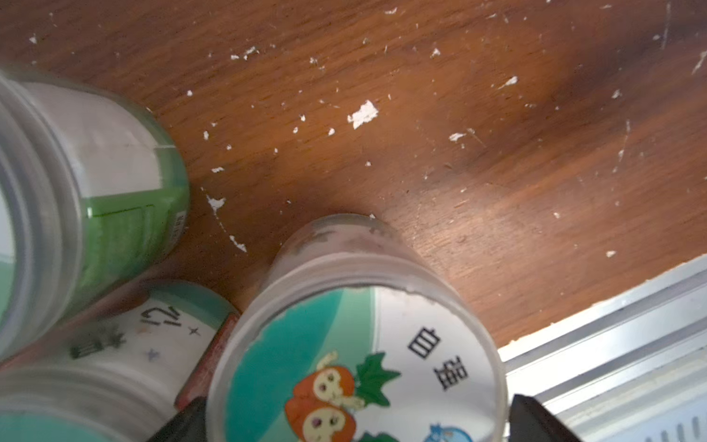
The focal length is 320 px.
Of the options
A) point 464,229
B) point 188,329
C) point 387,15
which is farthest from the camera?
point 464,229

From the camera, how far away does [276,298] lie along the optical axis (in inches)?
3.01

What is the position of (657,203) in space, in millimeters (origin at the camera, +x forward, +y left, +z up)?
(176, -168, 9)

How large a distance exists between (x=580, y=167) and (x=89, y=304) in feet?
0.728

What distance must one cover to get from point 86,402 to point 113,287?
4.0cm

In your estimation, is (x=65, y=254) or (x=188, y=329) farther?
(x=188, y=329)

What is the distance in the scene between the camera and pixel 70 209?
0.084m

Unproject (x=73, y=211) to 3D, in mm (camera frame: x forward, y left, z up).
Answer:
(85, 74, 2)

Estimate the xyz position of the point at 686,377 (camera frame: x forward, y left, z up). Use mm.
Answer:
(200, -213, -93)

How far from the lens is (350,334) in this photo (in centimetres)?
7.4

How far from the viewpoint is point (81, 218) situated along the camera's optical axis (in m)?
0.087

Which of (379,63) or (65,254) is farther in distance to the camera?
(379,63)

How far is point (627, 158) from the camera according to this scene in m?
0.169

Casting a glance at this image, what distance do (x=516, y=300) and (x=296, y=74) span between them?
0.527 ft

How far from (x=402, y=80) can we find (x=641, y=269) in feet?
0.562

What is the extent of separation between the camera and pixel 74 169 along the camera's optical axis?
0.087 m

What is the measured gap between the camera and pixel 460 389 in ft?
0.254

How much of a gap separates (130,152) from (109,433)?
0.080 m

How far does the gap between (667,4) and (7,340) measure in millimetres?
280

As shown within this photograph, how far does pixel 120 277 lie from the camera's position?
11.3 centimetres

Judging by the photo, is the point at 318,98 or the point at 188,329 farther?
the point at 318,98

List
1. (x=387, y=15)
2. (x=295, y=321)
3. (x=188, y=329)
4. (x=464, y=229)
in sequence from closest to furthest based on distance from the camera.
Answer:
(x=295, y=321), (x=188, y=329), (x=387, y=15), (x=464, y=229)

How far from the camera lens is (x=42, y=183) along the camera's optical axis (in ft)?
0.257
